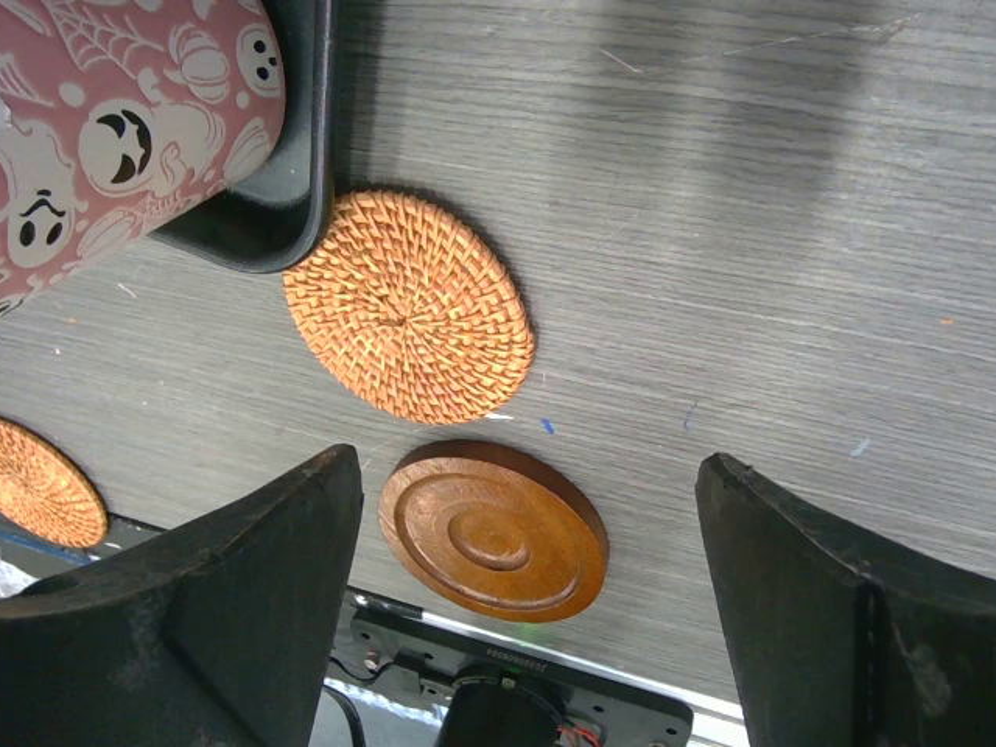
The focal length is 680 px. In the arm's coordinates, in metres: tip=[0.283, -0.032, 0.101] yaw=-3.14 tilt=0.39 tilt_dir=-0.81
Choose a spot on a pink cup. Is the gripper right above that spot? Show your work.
Pink cup: pixel (89, 109)
Spot straight below the gripper: (608, 283)
Offset right in the picture ≈ -0.104 m
Offset up in the picture ≈ 0.066 m
Picture right, in the arm's axes = (cos(yaw), sin(yaw)) = (cos(-3.14), sin(-3.14)) = (-1.000, -0.002)
Picture up, in the arm's axes = (-sin(yaw), cos(yaw)) = (0.002, -1.000)
Move = offset right × picture right + offset up × picture up = -0.104 × (-1.000, -0.002) + 0.066 × (0.002, -1.000) = (0.104, -0.066) m
New position = tip + move = (0.283, -0.032) + (0.104, -0.066) = (0.387, -0.098) m
Distance to move = √(0.104² + (-0.066)²) = 0.123 m
Lined up (within 0.02 m)? 0.123 ≥ 0.02, so no
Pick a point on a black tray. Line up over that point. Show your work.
Black tray: pixel (254, 229)
Spot straight below the gripper: (608, 283)
Offset right in the picture ≈ -0.127 m
Offset up in the picture ≈ 0.009 m
Picture right, in the arm's axes = (cos(yaw), sin(yaw)) = (cos(-3.14), sin(-3.14)) = (-1.000, -0.002)
Picture up, in the arm's axes = (-sin(yaw), cos(yaw)) = (0.002, -1.000)
Move = offset right × picture right + offset up × picture up = -0.127 × (-1.000, -0.002) + 0.009 × (0.002, -1.000) = (0.127, -0.009) m
New position = tip + move = (0.283, -0.032) + (0.127, -0.009) = (0.410, -0.041) m
Distance to move = √(0.127² + (-0.009)²) = 0.127 m
Lined up before the move (within 0.02 m)? 0.127 ≥ 0.02, so no
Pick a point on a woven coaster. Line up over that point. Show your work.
Woven coaster: pixel (405, 304)
Spot straight below the gripper: (608, 283)
Offset right in the picture ≈ -0.073 m
Offset up in the picture ≈ -0.016 m
Picture right, in the arm's axes = (cos(yaw), sin(yaw)) = (cos(-3.14), sin(-3.14)) = (-1.000, -0.002)
Picture up, in the arm's axes = (-sin(yaw), cos(yaw)) = (0.002, -1.000)
Move = offset right × picture right + offset up × picture up = -0.073 × (-1.000, -0.002) + (-0.016) × (0.002, -1.000) = (0.073, 0.016) m
New position = tip + move = (0.283, -0.032) + (0.073, 0.016) = (0.356, -0.016) m
Distance to move = √(0.073² + 0.016²) = 0.075 m
Lined up before the move (within 0.02 m)? 0.075 ≥ 0.02, so no
